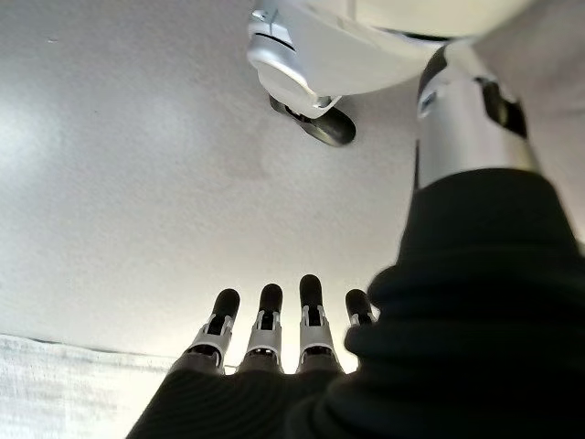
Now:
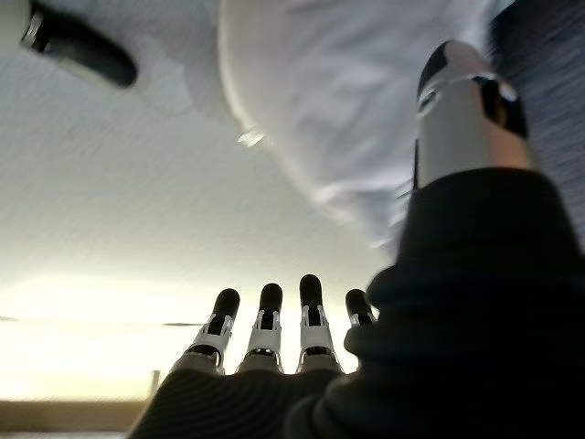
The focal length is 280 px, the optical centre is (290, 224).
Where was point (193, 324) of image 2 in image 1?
hidden
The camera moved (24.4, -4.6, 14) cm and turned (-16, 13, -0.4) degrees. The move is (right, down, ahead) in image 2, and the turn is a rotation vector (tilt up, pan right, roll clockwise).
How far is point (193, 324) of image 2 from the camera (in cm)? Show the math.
In image 1: hidden, so can't triangulate
Depth ≈ 59.5 cm
